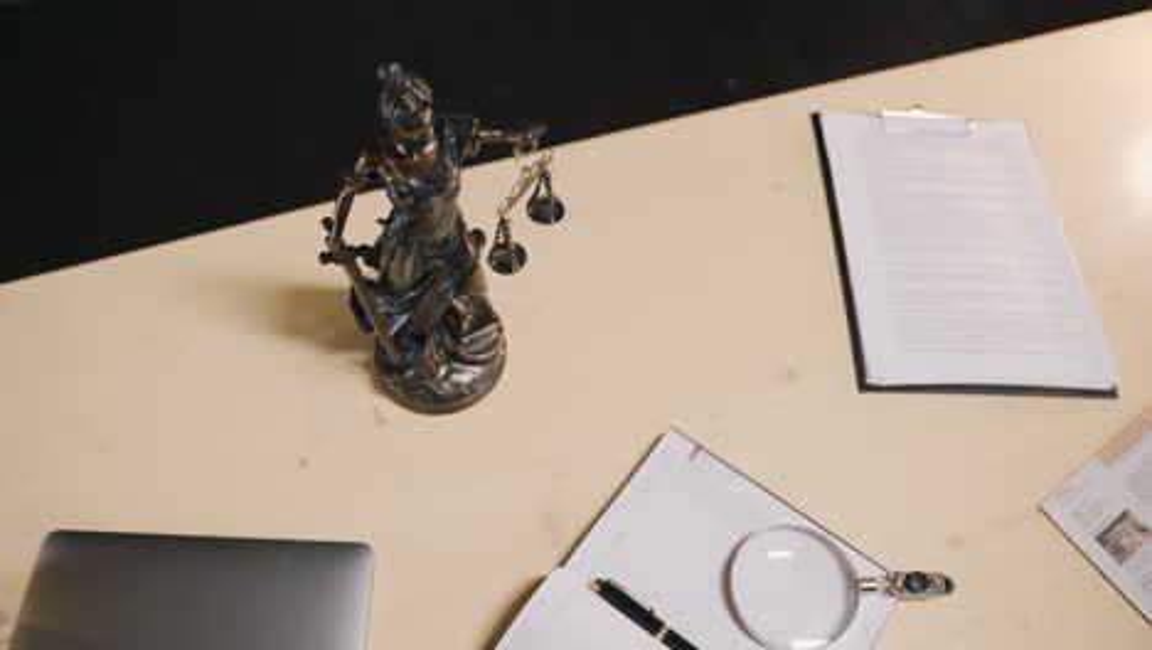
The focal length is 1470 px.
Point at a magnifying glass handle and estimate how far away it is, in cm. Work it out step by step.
Position in the image: (909, 584)
Edges: (857, 584), (953, 587)
Size in the image = √((953 - 857)² + (587 - 584)²) = 96 px
Physical size ≈ 7.9 cm
Distance = focal length × physical size / size in the image = 1470 × 7.9 / 96 = 121.0 cm
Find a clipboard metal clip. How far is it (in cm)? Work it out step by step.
Position in the image: (924, 121)
Edges: (880, 116), (973, 126)
Size in the image = √((973 - 880)² + (126 - 116)²) = 94 px
Physical size ≈ 9.3 cm
Distance = focal length × physical size / size in the image = 1470 × 9.3 / 94 = 145.4 cm
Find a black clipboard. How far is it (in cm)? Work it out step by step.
Position in the image: (855, 323)
Edges: (813, 129), (1113, 397)
Size in the image = √((1113 - 813)² + (397 - 129)²) = 402 px
Physical size ≈ 36.4 cm
Distance = focal length × physical size / size in the image = 1470 × 36.4 / 402 = 133.1 cm
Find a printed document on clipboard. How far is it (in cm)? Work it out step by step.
Position in the image: (956, 259)
Edges: (850, 114), (1054, 392)
Size in the image = √((1054 - 850)² + (392 - 114)²) = 345 px
Physical size ≈ 32.2 cm
Distance = focal length × physical size / size in the image = 1470 × 32.2 / 345 = 137.2 cm
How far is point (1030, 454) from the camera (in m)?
1.284
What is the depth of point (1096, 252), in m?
1.390
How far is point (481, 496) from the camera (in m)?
1.256
